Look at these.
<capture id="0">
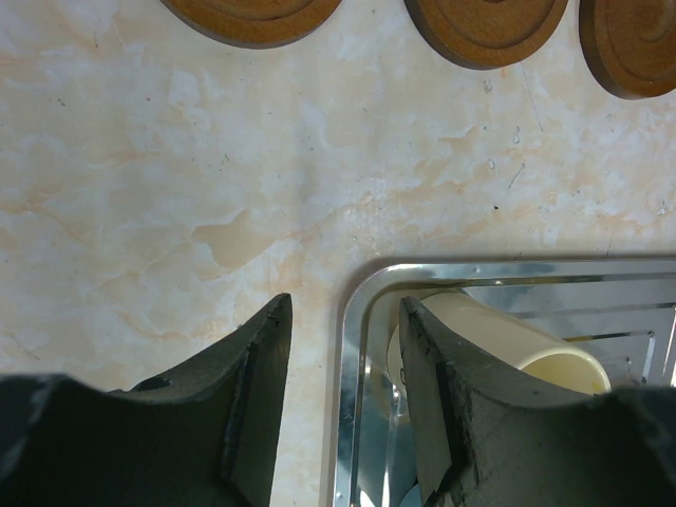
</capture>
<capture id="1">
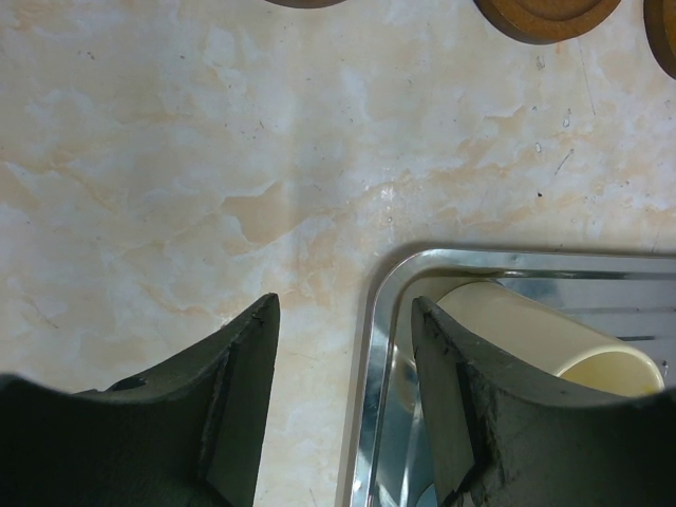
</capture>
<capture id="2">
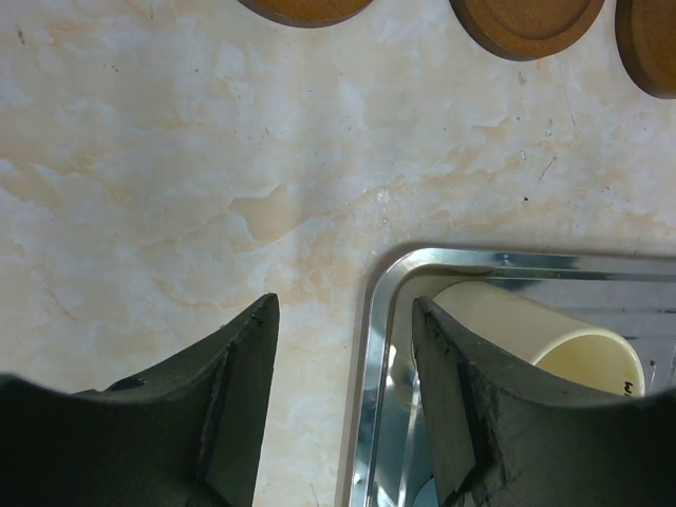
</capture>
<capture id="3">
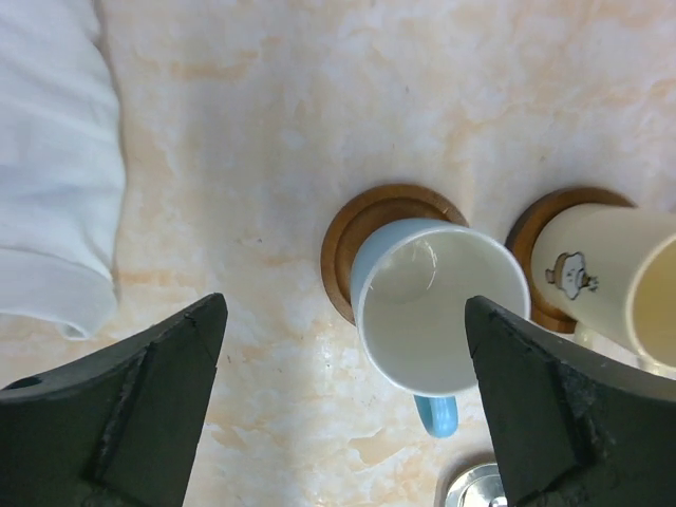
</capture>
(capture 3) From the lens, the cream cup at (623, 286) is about 20.4 cm away.
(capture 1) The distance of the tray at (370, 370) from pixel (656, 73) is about 25.5 cm.
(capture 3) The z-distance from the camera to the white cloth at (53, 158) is 25.5 cm.
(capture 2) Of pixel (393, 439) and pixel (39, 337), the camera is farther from pixel (393, 439).
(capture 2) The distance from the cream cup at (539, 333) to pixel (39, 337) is 24.3 cm.
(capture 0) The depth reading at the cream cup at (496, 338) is 20.1 cm.
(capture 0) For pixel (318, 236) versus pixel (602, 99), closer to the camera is pixel (318, 236).
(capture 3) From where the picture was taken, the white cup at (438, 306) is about 26.9 cm away.
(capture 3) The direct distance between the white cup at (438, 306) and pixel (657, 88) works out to 21.8 cm.
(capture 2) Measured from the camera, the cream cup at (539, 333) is 18.7 cm away.
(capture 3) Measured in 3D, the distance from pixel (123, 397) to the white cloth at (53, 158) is 23.8 cm.
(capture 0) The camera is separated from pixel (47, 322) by 20.2 cm.
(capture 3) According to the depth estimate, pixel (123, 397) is 8.3 cm from the camera.
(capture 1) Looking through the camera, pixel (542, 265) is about 25.7 cm away.
